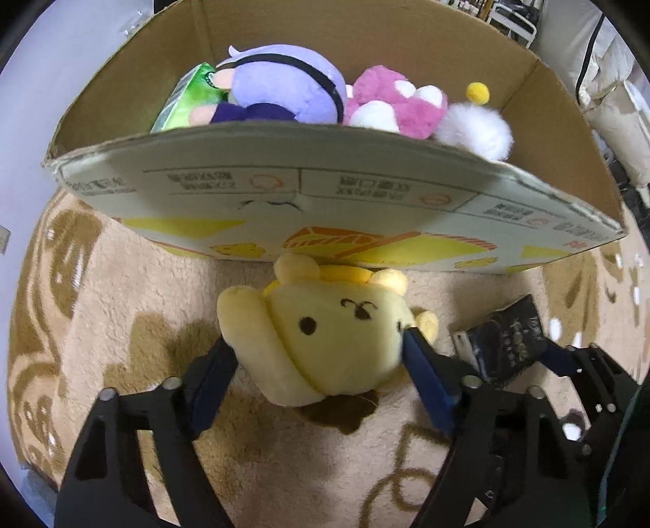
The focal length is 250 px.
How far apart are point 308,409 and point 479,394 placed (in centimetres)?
6.3

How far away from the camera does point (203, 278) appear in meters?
0.128

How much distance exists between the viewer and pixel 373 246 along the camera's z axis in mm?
91

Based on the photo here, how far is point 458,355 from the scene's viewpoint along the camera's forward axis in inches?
4.80

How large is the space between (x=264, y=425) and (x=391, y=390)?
68 mm

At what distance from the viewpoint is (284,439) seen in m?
0.104

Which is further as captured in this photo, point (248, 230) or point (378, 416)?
point (378, 416)

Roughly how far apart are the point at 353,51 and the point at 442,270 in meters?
0.155

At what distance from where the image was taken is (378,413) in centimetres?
11.2

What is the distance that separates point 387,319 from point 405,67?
17.0 centimetres

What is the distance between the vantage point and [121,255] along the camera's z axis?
4.95 inches

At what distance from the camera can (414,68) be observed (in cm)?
12.9

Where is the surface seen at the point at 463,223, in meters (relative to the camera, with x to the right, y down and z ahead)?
(0.042, -0.012, 0.066)

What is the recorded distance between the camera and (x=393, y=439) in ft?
0.353

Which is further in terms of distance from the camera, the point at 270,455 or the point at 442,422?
the point at 270,455

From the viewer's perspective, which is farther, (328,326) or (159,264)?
(159,264)

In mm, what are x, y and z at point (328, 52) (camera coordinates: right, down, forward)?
(5, -145, 125)

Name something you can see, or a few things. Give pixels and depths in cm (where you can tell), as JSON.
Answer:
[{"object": "purple plush", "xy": [280, 91]}, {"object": "yellow plush dog", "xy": [325, 337], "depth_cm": 8.2}, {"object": "green pack", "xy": [187, 97]}, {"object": "cardboard box", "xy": [308, 190]}, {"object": "white fluffy plush", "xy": [475, 123]}, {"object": "pink plush", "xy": [394, 101]}]
